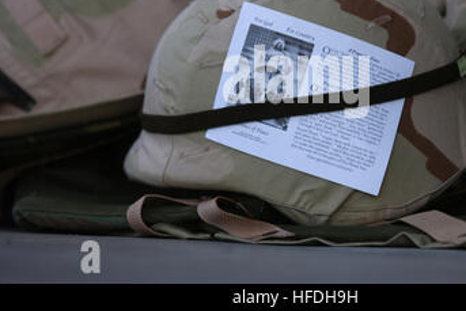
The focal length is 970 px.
Query: Using depth, how far is the white paper card seen at x=313, y=133 from the tan webbing strap seen at x=209, y=217?
Result: 102 mm.
Query: Estimate the camera's range to the desert camouflage helmet seen at x=337, y=8.
Result: 763 mm.
Query: Give me the depth of point x=237, y=212.
Result: 756 mm.
Query: The desert camouflage helmet seen at x=337, y=8 is how far from the fabric loop on helmet seen at x=305, y=106?
Result: 84 mm.
Query: Estimate the real-world distance between point x=328, y=213 and point x=237, y=212.
Result: 71 mm.
